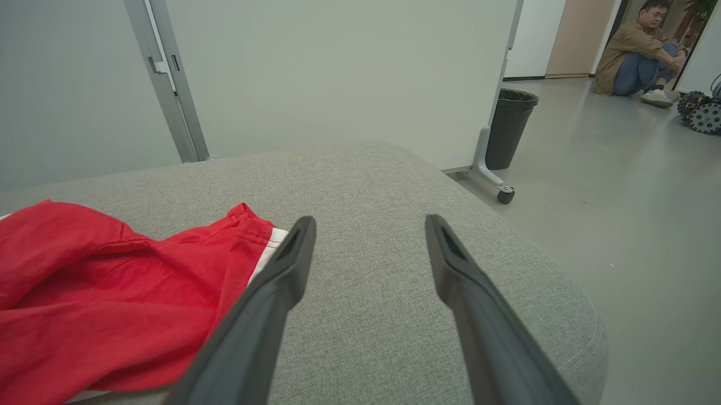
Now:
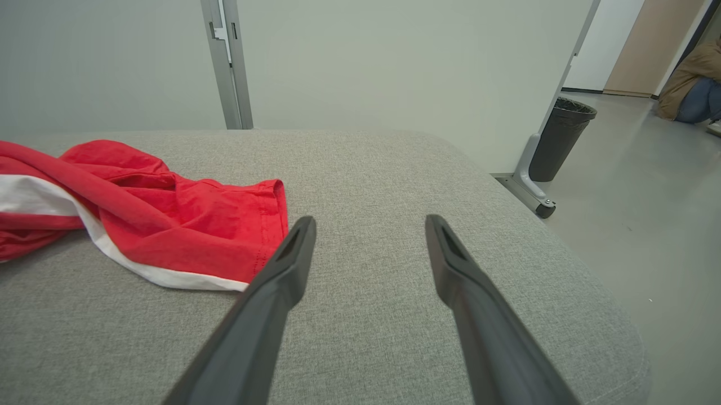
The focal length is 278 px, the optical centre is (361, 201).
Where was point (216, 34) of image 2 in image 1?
[156, 68]
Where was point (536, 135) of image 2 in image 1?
[486, 127]
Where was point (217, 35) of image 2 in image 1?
[158, 69]
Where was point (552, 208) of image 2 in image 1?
[511, 193]
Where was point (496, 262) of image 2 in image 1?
hidden
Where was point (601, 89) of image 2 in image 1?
[543, 74]
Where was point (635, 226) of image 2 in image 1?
[589, 198]
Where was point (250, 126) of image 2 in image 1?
[205, 155]
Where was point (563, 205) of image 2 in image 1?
[522, 188]
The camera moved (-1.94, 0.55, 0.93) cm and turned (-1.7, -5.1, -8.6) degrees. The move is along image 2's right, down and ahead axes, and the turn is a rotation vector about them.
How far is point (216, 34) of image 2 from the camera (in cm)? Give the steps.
Same point in image 1: (156, 68)
Lens distortion: small
Without the rotation = (156, 68) rotated by (1.7, 5.1, 8.6) degrees = (210, 39)
Disparity in x = 210 − 216 = -6 px, too small to triangulate
Depth ≈ 62.6 cm
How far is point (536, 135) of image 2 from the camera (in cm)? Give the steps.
Same point in image 1: (486, 127)
Lens distortion: small
Without the rotation = (486, 127) rotated by (1.7, 5.1, 8.6) degrees = (529, 137)
Disparity in x = 529 − 536 = -7 px, too small to triangulate
Depth ≈ 94.5 cm
